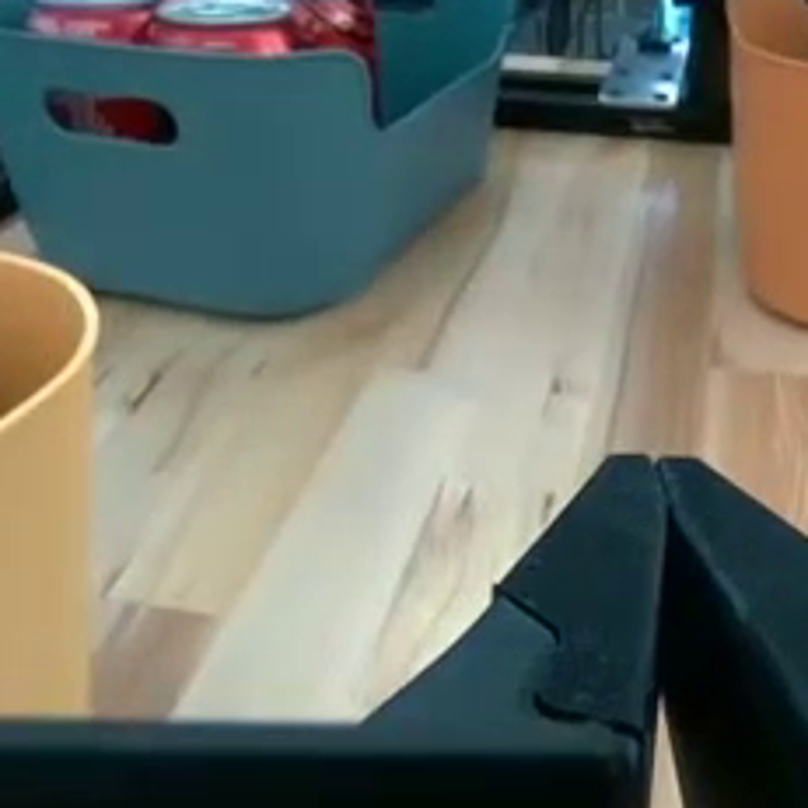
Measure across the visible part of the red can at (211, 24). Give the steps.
Real span ≈ 5.6 cm
Edges: (152, 24), (292, 24)
Span in the image = 292 - 152 = 140 px
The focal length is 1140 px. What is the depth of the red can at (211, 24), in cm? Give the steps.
Distance = focal length × real span / span in the image = 1140 × 5.6 / 140 = 45.6 cm
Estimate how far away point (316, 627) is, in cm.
32.0
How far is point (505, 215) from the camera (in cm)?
56.8
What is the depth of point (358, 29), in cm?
53.0
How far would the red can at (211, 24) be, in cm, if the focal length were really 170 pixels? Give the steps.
Distance = focal length × real span / span in the image = 170 × 5.6 / 140 = 6.8 cm
